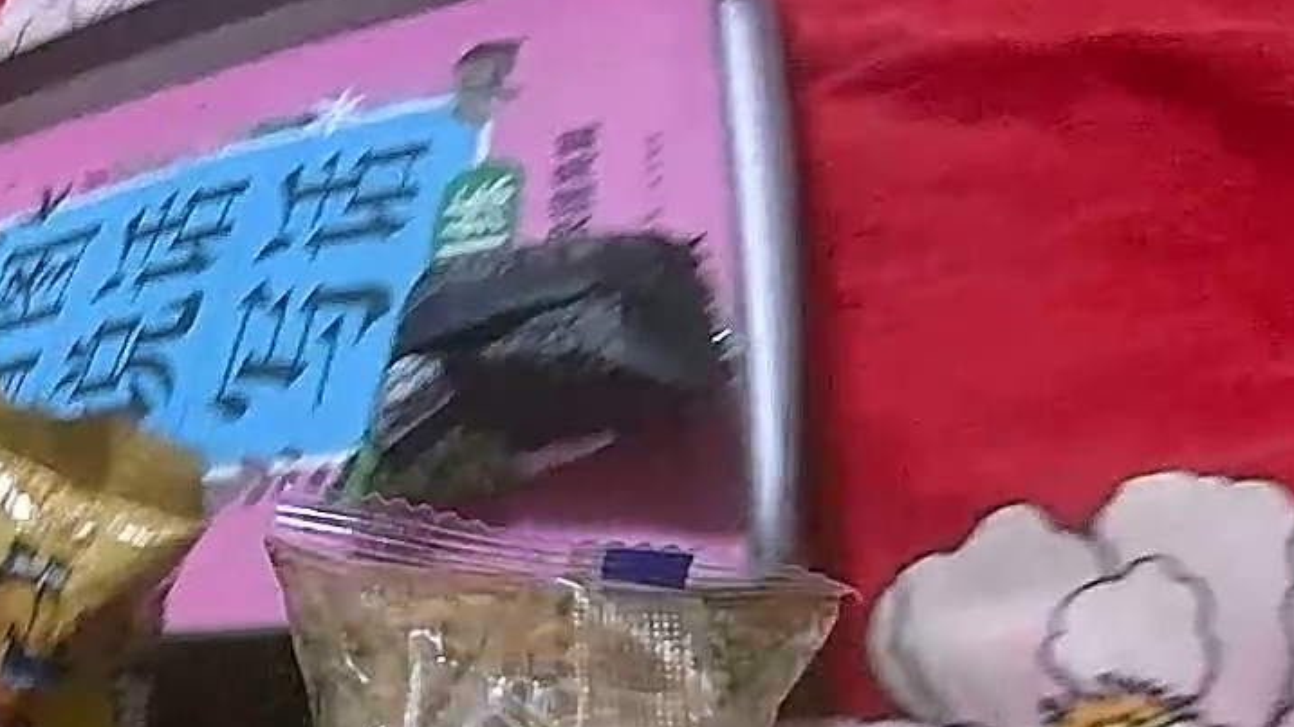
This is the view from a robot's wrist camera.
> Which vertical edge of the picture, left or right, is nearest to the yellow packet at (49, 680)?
left
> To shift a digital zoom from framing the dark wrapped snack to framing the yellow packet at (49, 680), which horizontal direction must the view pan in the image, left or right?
left
